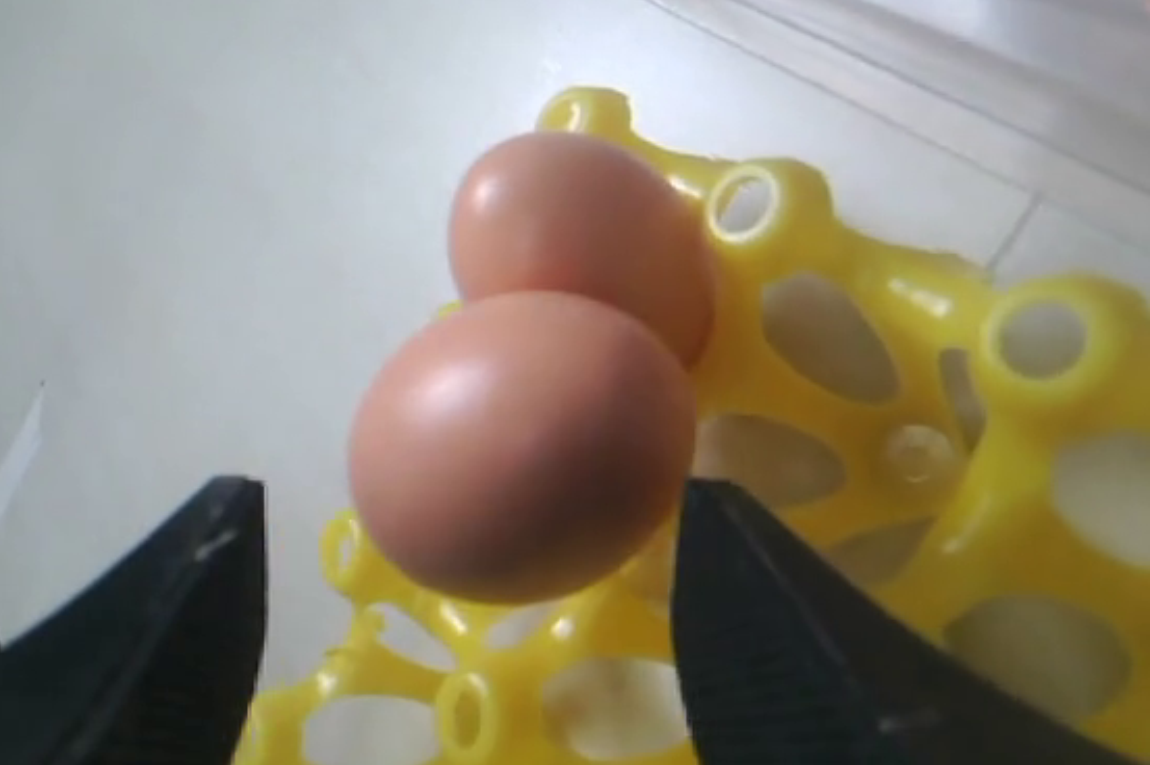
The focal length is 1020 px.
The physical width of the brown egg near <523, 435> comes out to 46 mm.
